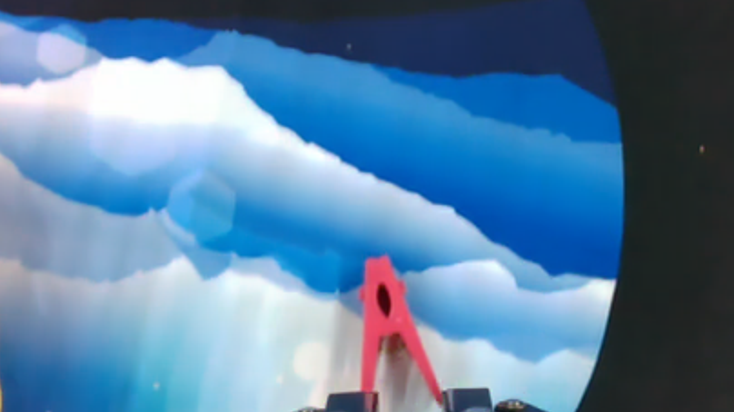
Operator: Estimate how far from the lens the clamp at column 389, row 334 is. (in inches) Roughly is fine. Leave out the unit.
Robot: 11
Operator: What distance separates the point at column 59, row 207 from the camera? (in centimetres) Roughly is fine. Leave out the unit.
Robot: 31
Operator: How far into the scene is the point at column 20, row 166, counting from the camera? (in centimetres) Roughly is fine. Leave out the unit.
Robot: 31
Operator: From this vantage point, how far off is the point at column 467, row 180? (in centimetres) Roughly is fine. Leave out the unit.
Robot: 30
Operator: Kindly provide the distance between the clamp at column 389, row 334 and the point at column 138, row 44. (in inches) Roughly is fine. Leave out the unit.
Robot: 6
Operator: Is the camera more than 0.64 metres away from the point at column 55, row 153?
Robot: No
